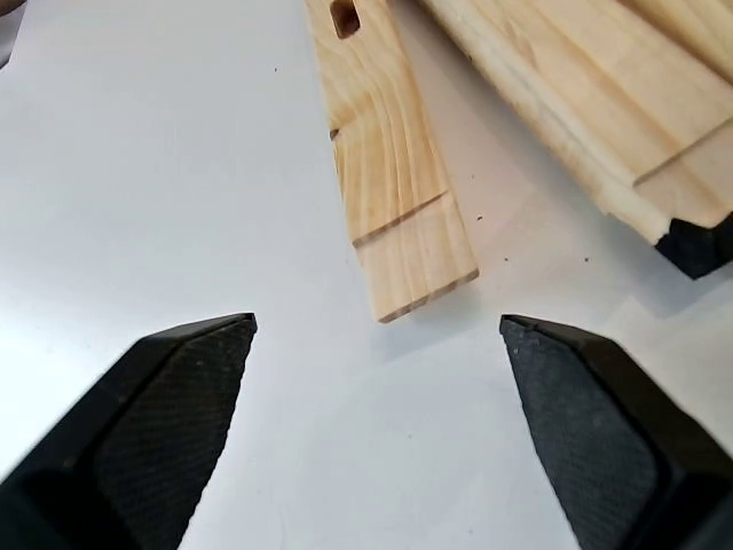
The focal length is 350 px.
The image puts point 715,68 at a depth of 9.1cm.
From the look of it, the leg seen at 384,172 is 11.9cm from the camera.
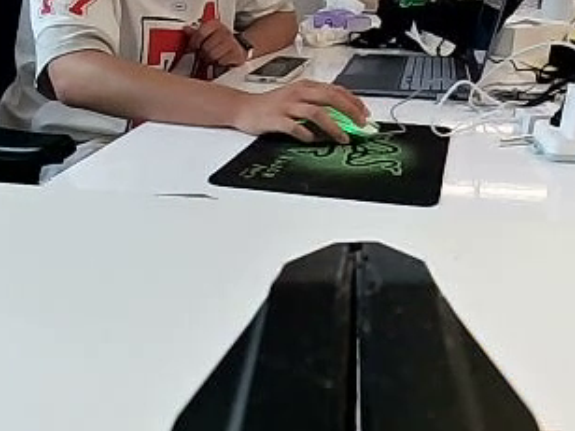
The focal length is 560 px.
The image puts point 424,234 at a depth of 47.8cm.
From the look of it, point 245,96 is 76.9cm from the camera.
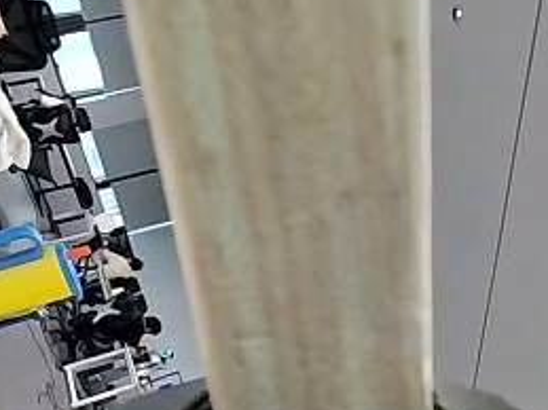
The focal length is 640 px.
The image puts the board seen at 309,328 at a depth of 6.9cm.
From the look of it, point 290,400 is 7.0cm from the camera.
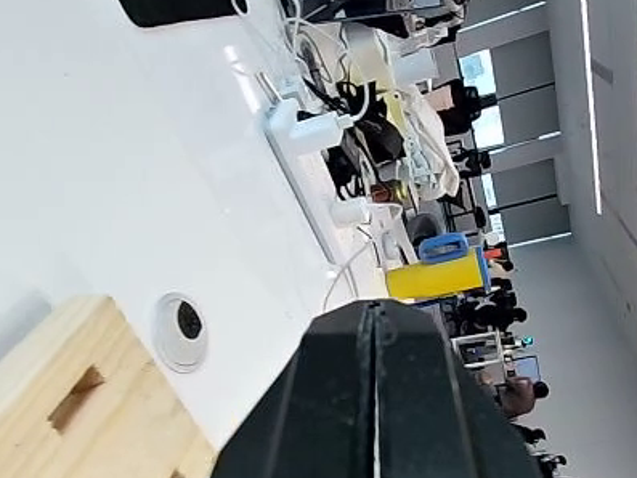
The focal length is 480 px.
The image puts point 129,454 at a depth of 24.3cm.
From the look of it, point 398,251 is 115.1cm from the camera.
